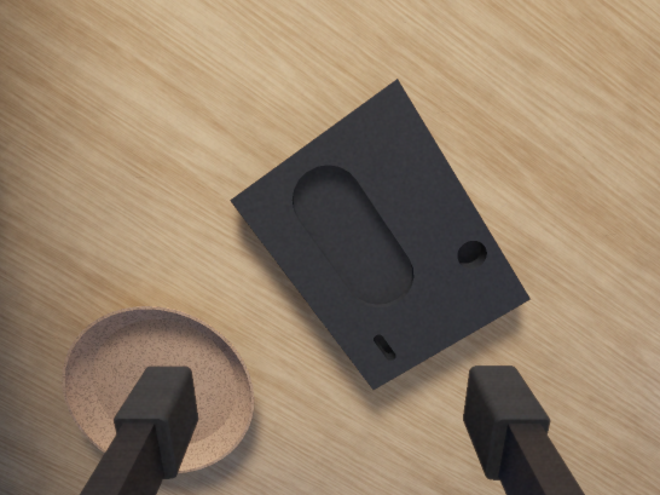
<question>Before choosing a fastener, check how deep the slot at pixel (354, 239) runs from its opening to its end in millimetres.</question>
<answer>About 7 mm</answer>
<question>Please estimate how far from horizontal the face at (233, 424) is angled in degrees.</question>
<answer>About 36°</answer>
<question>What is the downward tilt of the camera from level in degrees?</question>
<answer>About 75°</answer>
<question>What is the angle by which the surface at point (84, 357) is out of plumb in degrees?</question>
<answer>About 53°</answer>
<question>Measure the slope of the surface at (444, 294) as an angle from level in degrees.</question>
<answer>About 0°</answer>
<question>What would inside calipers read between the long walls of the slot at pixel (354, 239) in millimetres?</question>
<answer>About 54 mm</answer>
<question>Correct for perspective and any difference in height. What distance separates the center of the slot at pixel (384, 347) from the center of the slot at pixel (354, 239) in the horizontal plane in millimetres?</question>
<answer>About 97 mm</answer>
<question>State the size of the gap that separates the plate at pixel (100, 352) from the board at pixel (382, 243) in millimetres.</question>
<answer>About 75 mm</answer>
